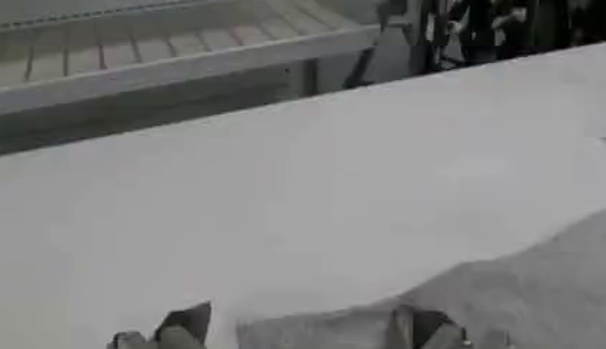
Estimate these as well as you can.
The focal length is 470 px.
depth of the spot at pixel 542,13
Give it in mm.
Estimated at 1312 millimetres.

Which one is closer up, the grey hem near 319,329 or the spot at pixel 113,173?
The grey hem near 319,329 is the nearer one.

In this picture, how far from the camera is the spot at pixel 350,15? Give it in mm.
About 1256 millimetres from the camera.

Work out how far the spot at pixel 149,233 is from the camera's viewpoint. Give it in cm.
Looks like 29 centimetres.

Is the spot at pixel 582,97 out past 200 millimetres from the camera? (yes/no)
yes

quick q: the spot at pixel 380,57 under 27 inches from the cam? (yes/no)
no

